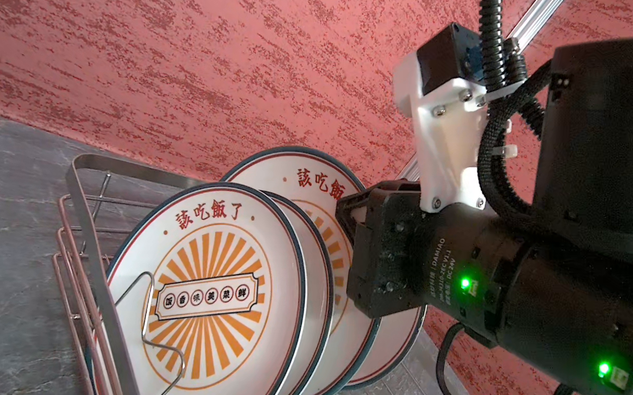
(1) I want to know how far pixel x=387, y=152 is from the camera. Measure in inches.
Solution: 32.7 inches
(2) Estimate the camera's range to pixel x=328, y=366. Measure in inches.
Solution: 9.4 inches
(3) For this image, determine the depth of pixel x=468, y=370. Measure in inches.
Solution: 27.4 inches
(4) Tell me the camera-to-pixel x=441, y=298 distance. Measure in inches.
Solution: 6.5 inches
